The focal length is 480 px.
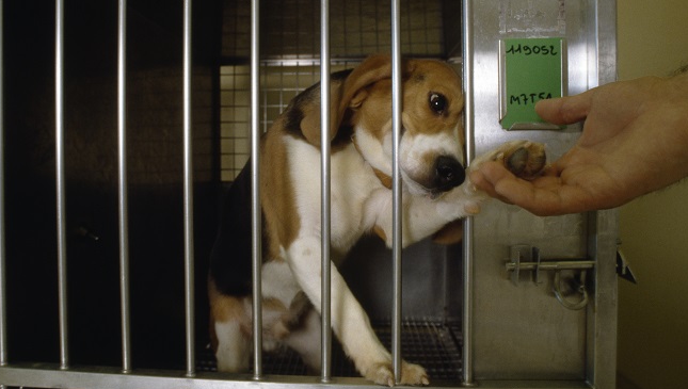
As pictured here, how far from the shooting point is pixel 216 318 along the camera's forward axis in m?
1.32

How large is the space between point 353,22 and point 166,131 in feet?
2.26

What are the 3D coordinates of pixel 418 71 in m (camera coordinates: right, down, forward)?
(0.17, -0.28, 1.08)

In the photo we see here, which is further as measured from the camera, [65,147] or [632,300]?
[632,300]

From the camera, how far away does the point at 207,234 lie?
1661 millimetres

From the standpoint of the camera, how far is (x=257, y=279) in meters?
0.83

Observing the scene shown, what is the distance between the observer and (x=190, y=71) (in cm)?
84

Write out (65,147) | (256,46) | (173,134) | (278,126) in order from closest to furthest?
(256,46) → (65,147) → (278,126) → (173,134)

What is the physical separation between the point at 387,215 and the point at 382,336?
1.96ft

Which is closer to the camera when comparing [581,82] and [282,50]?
[581,82]

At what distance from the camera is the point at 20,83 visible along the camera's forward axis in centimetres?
92

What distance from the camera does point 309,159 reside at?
1071 millimetres

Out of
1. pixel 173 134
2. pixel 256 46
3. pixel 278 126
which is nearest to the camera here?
pixel 256 46

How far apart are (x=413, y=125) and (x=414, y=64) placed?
17 cm

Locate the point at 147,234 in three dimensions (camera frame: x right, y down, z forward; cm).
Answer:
(-55, 11, 131)

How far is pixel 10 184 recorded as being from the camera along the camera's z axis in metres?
0.91

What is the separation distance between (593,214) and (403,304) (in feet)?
3.07

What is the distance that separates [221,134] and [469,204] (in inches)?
41.8

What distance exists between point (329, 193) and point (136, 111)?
0.72 metres

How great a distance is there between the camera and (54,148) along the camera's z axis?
1.02 metres

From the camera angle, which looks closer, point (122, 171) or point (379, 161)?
point (122, 171)

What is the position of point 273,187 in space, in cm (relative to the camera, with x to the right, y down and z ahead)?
(-17, -2, 113)

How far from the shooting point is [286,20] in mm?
1544
